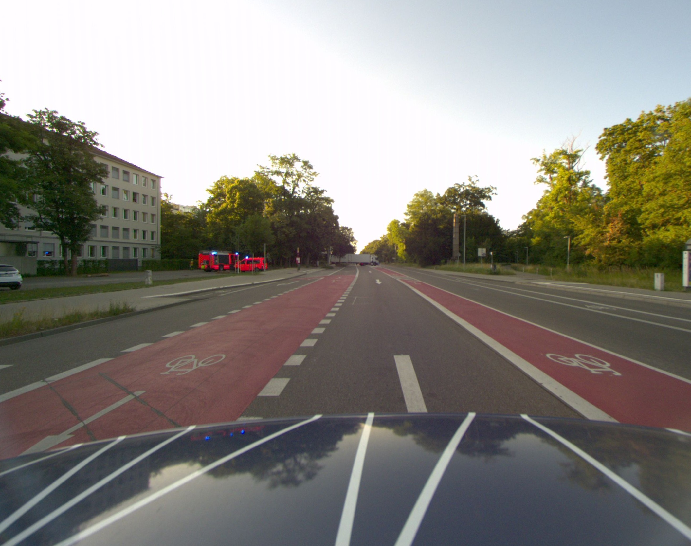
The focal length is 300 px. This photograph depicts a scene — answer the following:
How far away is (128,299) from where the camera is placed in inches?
540

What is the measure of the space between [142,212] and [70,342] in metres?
58.7

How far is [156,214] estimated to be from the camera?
194 feet

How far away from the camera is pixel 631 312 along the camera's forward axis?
9431 millimetres

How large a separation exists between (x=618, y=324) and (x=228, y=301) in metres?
14.2

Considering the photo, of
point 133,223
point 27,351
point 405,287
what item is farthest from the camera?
point 133,223

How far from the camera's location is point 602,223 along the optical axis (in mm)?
28876

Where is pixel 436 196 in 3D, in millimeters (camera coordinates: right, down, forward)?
(22484, -18508, 70157)

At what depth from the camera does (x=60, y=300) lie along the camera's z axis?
13.0m

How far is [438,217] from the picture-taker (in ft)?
215

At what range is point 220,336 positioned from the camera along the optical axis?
7.27m

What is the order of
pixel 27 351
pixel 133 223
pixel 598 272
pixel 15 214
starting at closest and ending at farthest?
pixel 27 351 < pixel 598 272 < pixel 15 214 < pixel 133 223

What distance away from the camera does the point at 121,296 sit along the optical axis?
577 inches

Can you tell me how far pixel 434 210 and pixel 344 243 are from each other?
2438 cm

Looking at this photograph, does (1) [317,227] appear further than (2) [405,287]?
Yes

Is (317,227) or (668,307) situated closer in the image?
(668,307)

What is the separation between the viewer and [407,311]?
9.65 meters

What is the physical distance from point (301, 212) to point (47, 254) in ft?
122

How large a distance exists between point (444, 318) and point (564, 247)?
3703 centimetres

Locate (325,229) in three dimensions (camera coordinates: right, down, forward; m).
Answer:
(-3.51, -8.35, 56.95)

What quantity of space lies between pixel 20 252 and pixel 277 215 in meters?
29.4

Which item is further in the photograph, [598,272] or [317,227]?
[317,227]

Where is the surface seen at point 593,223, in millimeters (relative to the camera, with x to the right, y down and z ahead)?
(26302, -5252, 29117)
